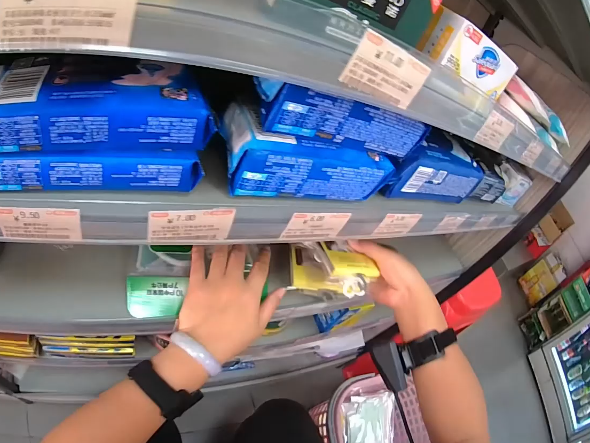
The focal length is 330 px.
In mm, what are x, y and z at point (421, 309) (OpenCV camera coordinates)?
(158, 107, 372)

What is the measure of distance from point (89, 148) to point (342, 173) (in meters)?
0.18

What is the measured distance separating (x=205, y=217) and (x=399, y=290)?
285 millimetres

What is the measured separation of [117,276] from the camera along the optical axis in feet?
1.03

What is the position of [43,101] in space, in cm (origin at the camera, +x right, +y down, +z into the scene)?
(-12.6, -6.1, 12.3)

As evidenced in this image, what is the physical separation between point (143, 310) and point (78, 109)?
9.50 inches

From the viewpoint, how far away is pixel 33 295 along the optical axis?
26.5 centimetres

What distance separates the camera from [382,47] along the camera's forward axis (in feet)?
0.46

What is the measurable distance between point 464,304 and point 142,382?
0.77 m

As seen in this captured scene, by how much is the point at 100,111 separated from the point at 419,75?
17.5 centimetres

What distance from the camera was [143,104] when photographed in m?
0.15

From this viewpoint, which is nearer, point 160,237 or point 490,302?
point 160,237

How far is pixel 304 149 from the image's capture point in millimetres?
226

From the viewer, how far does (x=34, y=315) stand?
0.26 m

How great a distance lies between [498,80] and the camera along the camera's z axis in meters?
0.24

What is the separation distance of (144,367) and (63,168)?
0.694 feet

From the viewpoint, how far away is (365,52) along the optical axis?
0.461ft

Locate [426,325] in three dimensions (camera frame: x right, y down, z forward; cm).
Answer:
(16.4, 12.6, 36.7)

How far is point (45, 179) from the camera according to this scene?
150mm
